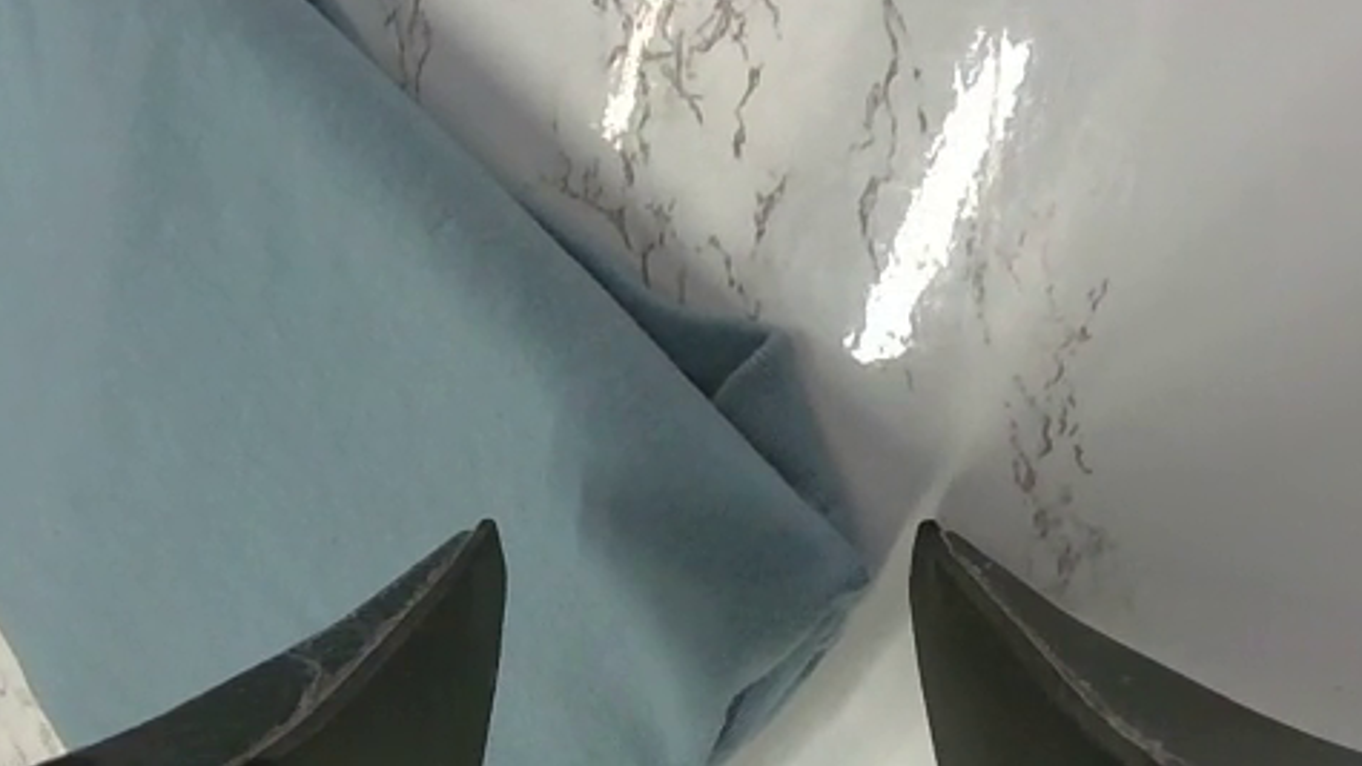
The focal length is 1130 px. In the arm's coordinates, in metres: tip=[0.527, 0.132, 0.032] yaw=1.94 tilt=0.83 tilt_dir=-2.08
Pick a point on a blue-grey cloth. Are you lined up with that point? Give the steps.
Blue-grey cloth: pixel (199, 339)
Where the gripper would land, going straight down: (711, 560)
Error right in the image ~ -0.118 m
Error up in the image ~ 0.017 m
Image right, in the arm's axes = (cos(yaw), sin(yaw)) = (cos(1.94), sin(1.94)) = (-0.361, 0.933)
Image up, in the arm's axes = (-sin(yaw), cos(yaw)) = (-0.933, -0.361)
Move = error right * image right + error up * image up = -0.118 * (-0.361, 0.933) + 0.017 * (-0.933, -0.361) = (0.027, -0.116) m
New position = tip + move = (0.527, 0.132) + (0.027, -0.116) = (0.554, 0.016) m
Length of the move = sqrt(0.027**2 + (-0.116)**2) = 0.119 m
Lined up (within 0.02 m)? 0.119 >= 0.02, so no
